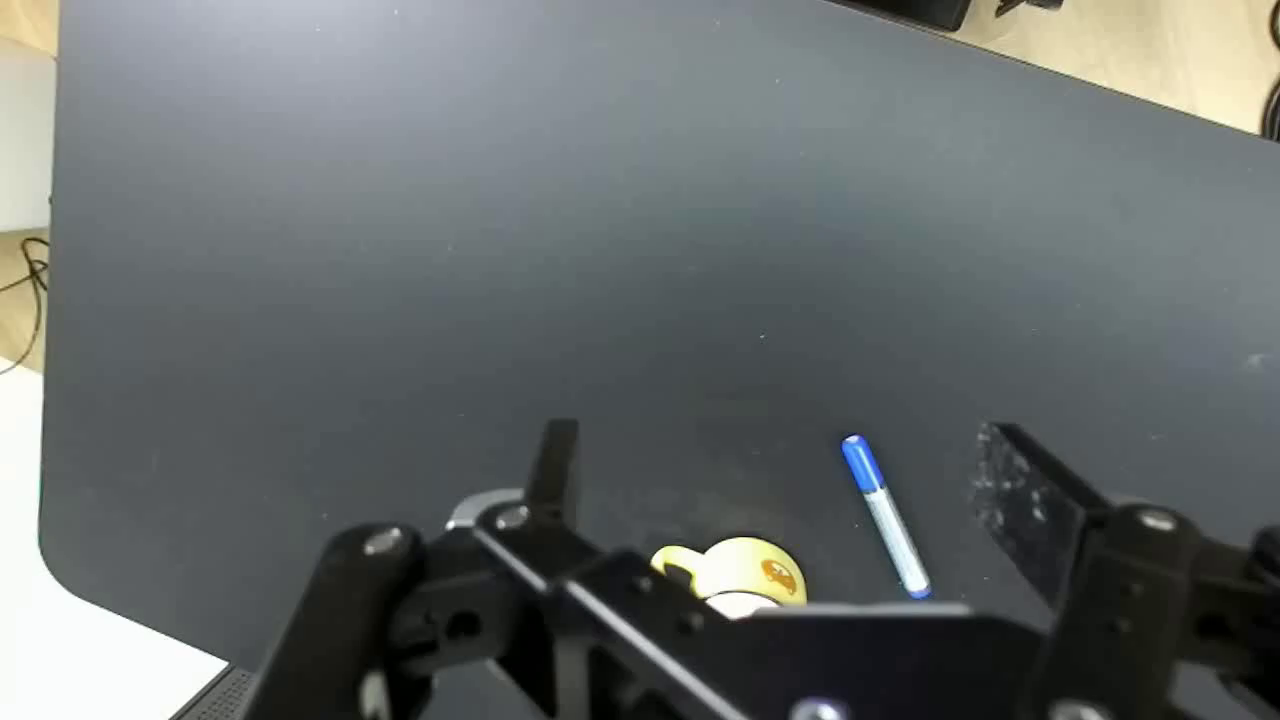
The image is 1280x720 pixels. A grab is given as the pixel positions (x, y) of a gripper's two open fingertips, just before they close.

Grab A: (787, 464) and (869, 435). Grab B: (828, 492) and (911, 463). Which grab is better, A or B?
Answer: B

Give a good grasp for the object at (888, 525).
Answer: [[862, 520], [910, 504]]

